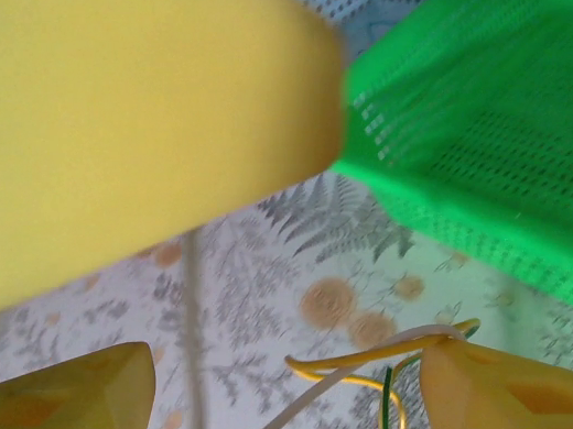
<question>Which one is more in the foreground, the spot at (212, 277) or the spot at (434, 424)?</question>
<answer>The spot at (434, 424) sits closer.</answer>
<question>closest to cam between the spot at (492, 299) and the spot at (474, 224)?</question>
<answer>That would be the spot at (474, 224).</answer>
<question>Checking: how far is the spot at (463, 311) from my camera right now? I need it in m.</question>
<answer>Approximately 0.26 m.</answer>
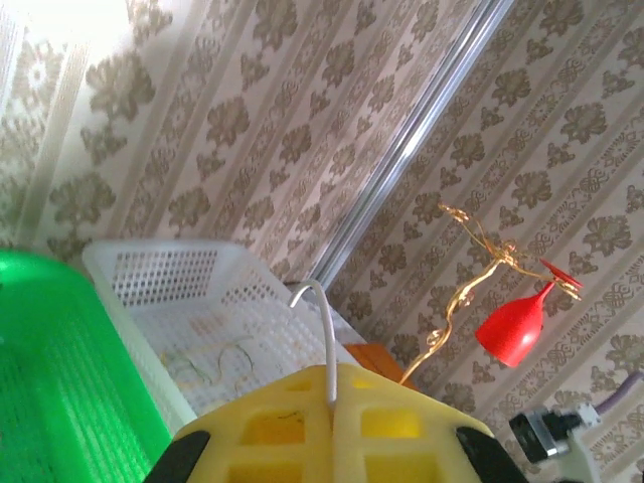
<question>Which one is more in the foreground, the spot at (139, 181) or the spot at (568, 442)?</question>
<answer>The spot at (568, 442) sits closer.</answer>
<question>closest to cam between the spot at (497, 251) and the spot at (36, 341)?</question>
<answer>That would be the spot at (36, 341).</answer>
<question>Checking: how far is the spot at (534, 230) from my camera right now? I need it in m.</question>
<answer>Approximately 0.70 m.</answer>
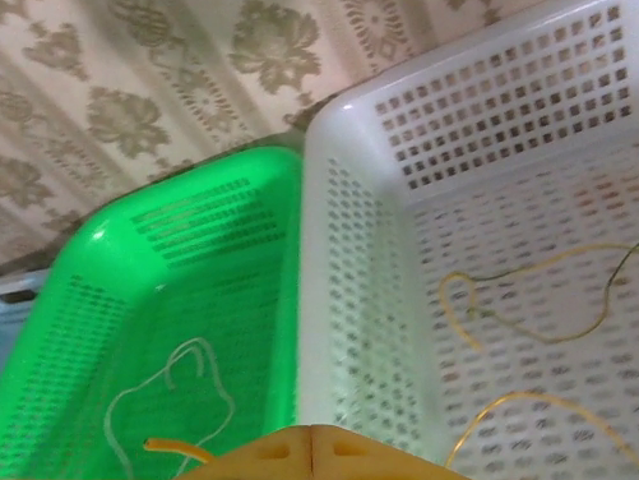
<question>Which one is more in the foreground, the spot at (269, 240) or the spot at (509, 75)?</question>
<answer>The spot at (509, 75) sits closer.</answer>
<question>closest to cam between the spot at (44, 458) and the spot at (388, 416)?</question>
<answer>That would be the spot at (388, 416).</answer>
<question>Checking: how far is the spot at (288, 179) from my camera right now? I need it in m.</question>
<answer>Approximately 0.39 m.</answer>
